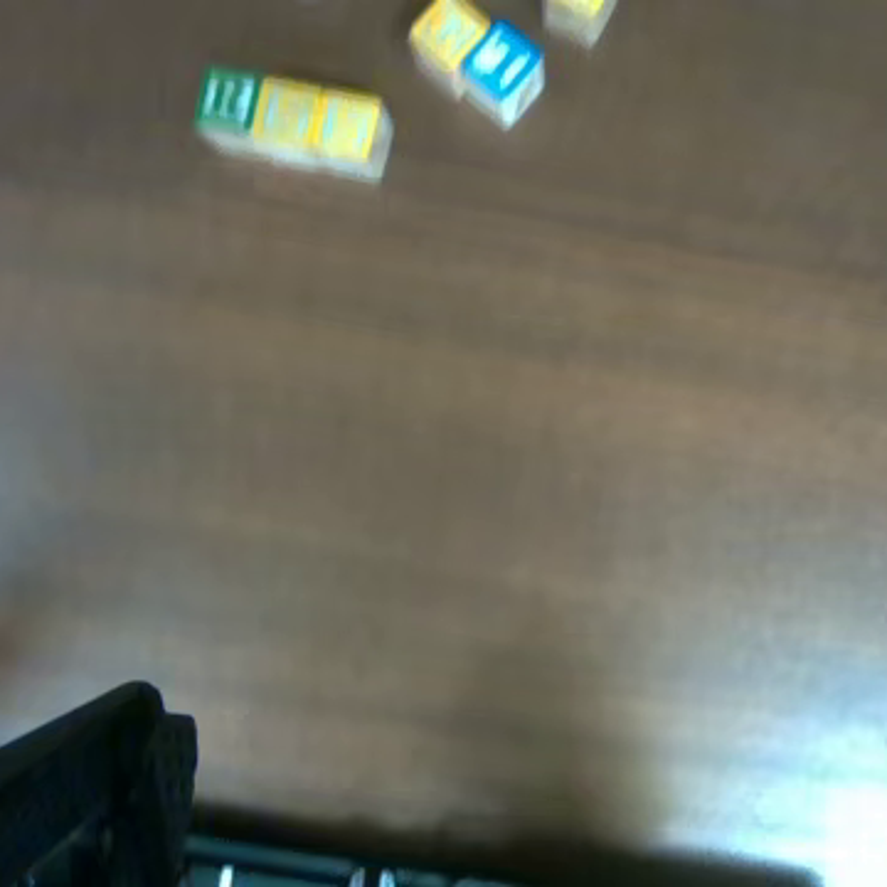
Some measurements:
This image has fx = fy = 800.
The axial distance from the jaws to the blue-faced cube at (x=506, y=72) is 0.371 m.
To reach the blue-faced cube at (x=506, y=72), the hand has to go left.
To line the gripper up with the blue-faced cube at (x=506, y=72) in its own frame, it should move 0.031 m to the left and 0.074 m up.
